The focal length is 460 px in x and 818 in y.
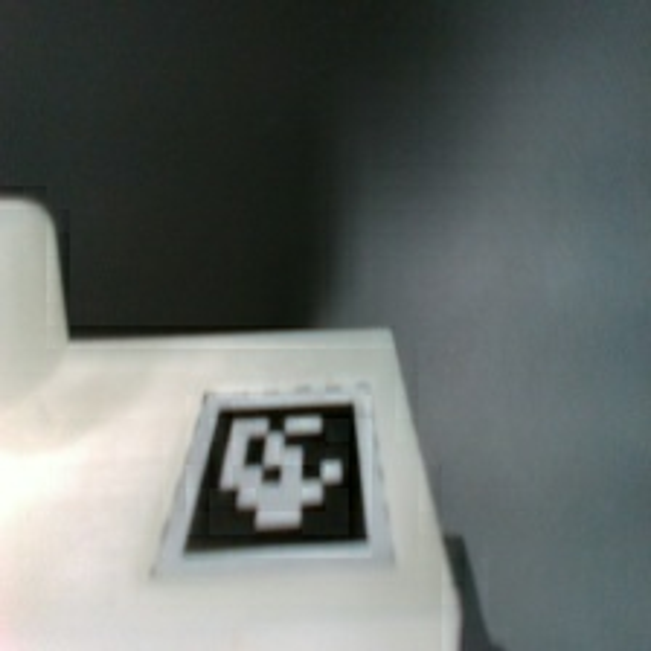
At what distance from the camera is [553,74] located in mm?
102

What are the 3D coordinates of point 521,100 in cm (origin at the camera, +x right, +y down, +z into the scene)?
(4.3, -2.8, 10.2)

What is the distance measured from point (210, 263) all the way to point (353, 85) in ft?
0.124

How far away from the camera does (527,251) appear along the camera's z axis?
111 mm

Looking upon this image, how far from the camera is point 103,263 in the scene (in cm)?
9.8

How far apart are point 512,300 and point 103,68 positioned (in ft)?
0.314

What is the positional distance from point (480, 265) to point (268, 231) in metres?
0.051

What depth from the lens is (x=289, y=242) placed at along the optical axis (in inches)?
4.05

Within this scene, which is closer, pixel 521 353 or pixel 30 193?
pixel 30 193

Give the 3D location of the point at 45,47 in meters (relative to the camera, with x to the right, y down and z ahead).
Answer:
(-0.055, -0.029, 0.088)

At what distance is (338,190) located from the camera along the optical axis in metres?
0.102

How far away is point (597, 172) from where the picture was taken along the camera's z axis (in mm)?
109

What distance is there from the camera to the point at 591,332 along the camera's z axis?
0.118 metres

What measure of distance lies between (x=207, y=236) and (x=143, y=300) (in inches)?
0.64

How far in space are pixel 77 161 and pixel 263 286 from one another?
0.040 metres

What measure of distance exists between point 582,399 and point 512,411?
1.9 centimetres

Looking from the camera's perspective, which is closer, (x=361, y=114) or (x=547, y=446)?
(x=361, y=114)

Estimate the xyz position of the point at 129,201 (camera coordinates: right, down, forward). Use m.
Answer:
(-0.042, -0.014, 0.096)

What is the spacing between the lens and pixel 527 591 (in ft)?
0.443

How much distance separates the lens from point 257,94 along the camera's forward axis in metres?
0.095
